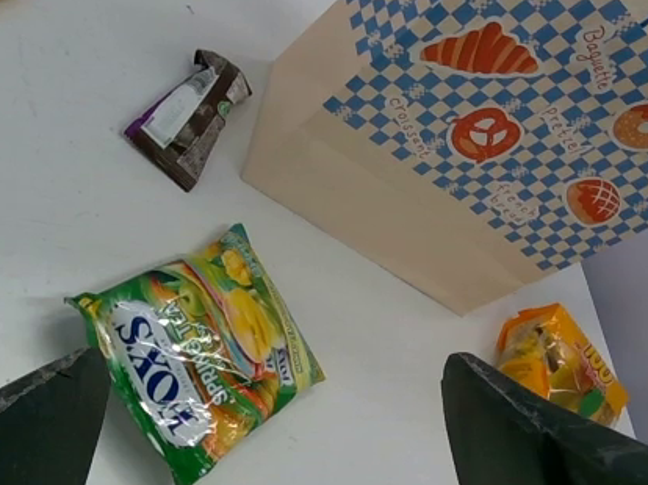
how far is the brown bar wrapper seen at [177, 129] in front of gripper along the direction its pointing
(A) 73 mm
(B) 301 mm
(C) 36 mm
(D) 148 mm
B
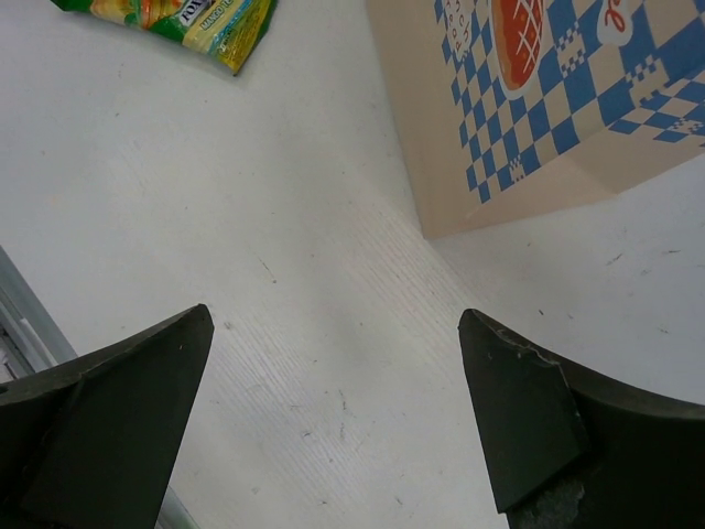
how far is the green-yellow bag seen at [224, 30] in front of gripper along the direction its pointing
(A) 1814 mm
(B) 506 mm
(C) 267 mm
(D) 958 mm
C
